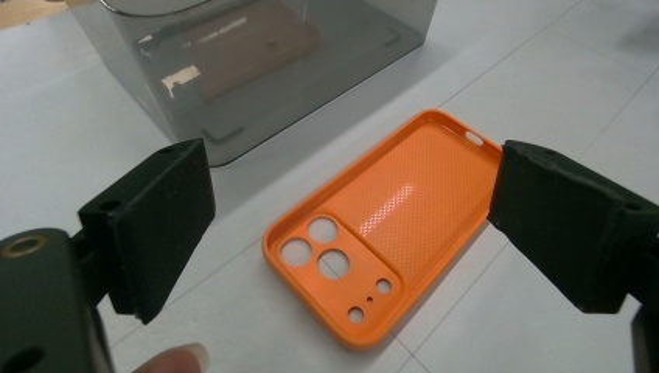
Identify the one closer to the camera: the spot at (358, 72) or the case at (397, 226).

Looks like the case at (397, 226).

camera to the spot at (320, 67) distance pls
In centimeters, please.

Roughly 21.0 centimeters.

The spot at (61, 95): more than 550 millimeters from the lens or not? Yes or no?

no

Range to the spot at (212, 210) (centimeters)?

The spot at (212, 210) sits about 9.7 centimeters away.

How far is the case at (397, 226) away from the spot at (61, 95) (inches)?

Straight line: 9.9 inches.

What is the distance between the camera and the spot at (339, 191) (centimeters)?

It's 19.7 centimeters away.

